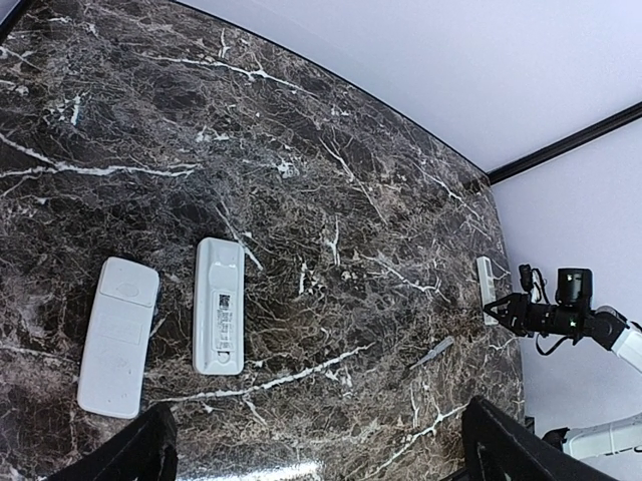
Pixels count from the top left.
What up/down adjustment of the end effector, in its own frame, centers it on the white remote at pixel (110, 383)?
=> Down 0.111 metres
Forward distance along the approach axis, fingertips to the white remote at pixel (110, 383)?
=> 0.100 metres
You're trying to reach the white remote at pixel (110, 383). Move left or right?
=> Left
